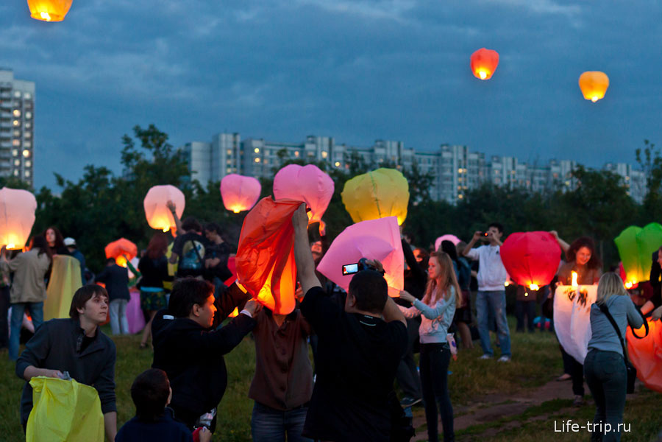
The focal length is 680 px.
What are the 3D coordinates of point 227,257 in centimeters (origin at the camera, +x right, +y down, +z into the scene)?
(-133, 47, 877)

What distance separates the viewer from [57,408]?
12.8 ft

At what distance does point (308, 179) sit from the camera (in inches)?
344

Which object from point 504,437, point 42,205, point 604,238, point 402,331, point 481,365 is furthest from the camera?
point 42,205

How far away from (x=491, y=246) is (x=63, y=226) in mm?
24228

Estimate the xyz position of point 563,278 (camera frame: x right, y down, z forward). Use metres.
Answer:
(2.81, 0.69, 8.29)

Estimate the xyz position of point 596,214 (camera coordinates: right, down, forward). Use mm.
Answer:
(10073, -265, 25984)

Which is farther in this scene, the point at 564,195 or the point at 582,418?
the point at 564,195

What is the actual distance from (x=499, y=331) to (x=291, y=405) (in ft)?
21.5

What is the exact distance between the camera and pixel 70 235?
30.9 m

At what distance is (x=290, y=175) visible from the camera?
882 cm

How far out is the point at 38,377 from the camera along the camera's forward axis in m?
3.92

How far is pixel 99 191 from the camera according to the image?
102 ft

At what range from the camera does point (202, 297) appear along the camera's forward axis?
4.13 m

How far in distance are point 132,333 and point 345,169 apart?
31571 mm

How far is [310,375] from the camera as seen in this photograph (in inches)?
182

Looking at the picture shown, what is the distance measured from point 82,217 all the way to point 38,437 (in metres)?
27.7

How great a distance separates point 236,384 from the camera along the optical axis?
8695mm

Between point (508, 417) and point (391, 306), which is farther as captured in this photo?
point (508, 417)

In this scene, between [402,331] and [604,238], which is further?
[604,238]

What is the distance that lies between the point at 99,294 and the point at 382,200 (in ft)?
13.5

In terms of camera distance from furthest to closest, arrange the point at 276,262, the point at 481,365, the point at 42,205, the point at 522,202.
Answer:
1. the point at 522,202
2. the point at 42,205
3. the point at 481,365
4. the point at 276,262

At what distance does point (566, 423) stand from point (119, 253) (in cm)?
1015
